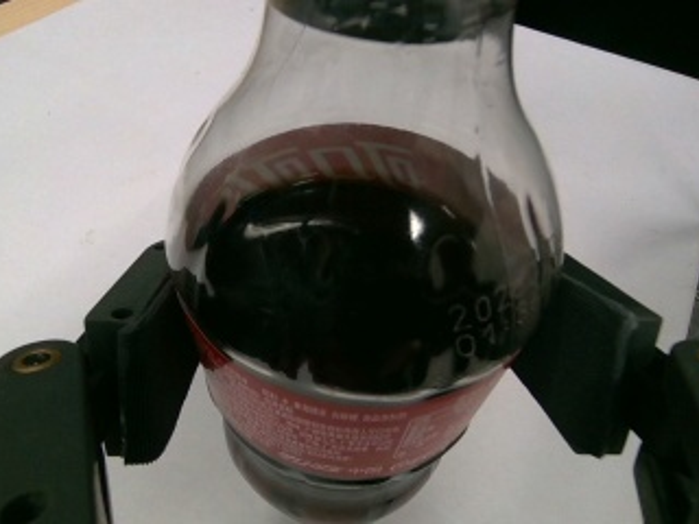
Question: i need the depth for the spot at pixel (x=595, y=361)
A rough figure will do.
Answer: Around 8 centimeters.

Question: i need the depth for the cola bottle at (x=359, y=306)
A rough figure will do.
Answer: Around 7 centimeters.

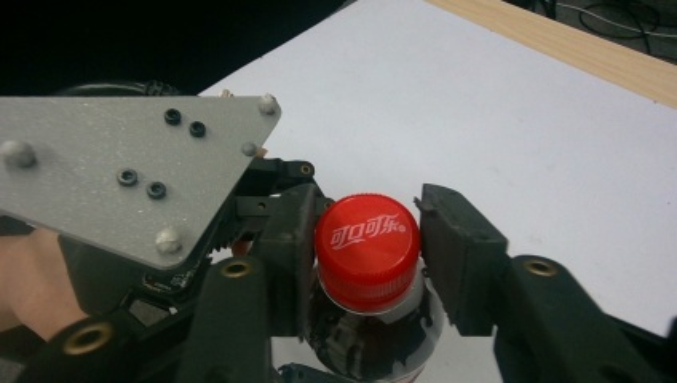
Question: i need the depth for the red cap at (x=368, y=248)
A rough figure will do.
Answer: Around 9 centimeters.

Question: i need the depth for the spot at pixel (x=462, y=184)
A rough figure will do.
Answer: Around 32 centimeters.

